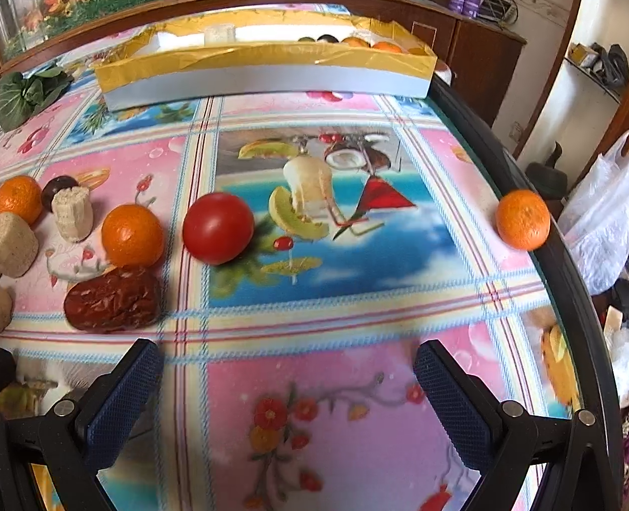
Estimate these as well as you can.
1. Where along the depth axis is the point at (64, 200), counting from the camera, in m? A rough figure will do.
0.12 m
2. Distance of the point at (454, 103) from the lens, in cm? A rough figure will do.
23 cm
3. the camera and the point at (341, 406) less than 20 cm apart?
Yes
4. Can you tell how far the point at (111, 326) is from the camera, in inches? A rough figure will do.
4 in
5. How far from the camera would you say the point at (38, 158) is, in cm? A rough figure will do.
17 cm
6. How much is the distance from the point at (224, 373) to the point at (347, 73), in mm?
226 mm
